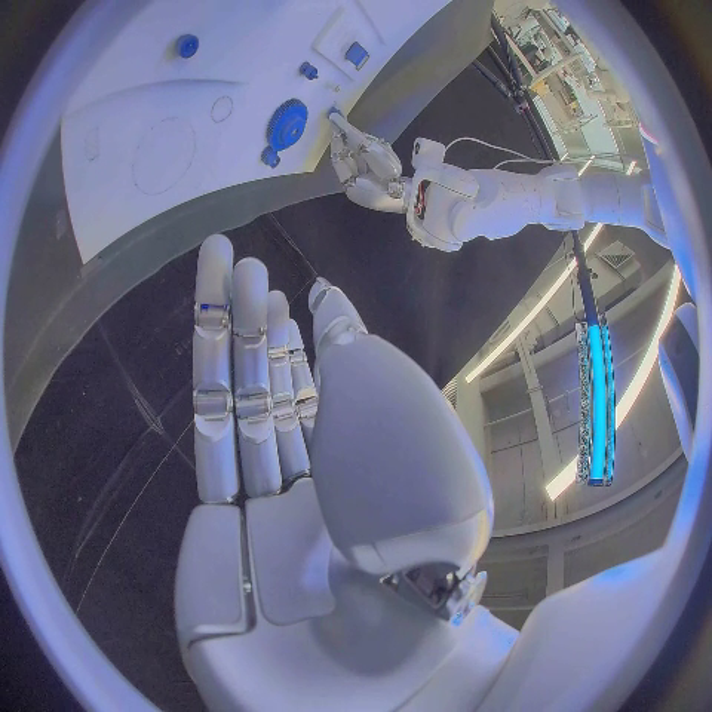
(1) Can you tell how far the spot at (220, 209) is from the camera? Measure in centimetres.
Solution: approx. 21.7 centimetres
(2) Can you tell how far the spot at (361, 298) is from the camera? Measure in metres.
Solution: approx. 1.061 metres
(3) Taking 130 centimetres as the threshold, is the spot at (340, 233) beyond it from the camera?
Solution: no
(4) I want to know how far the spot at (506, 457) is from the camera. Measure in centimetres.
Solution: approx. 191.5 centimetres
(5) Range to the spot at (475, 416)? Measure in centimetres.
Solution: approx. 209.1 centimetres
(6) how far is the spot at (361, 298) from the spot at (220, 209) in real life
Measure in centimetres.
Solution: approx. 88.3 centimetres
